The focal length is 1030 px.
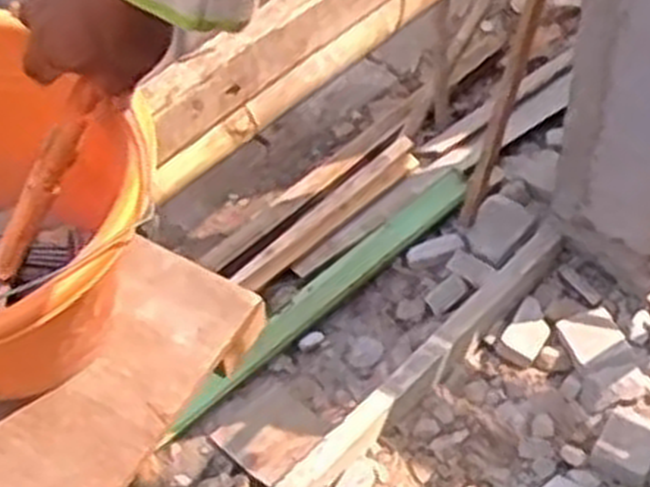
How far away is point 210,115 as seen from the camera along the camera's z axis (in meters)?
1.032

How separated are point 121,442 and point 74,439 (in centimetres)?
3.4

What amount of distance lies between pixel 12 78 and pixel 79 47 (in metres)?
0.211

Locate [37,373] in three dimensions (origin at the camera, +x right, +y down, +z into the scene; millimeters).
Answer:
(-195, 89, 717)

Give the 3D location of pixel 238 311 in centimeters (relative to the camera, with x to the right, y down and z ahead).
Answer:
(-6.5, 5.2, 78.4)

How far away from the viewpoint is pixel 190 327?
77.8cm

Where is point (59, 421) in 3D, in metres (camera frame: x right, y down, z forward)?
(-0.188, 0.127, 0.745)

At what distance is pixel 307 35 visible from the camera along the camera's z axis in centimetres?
107.7

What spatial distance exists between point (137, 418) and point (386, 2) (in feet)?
1.927

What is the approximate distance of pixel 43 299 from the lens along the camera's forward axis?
23.39 inches

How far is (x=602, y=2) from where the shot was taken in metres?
2.715

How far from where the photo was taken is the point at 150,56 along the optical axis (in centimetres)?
58.8

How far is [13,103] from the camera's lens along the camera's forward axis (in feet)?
2.567

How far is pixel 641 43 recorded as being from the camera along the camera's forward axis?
2629mm

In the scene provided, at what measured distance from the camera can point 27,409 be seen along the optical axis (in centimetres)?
74.7
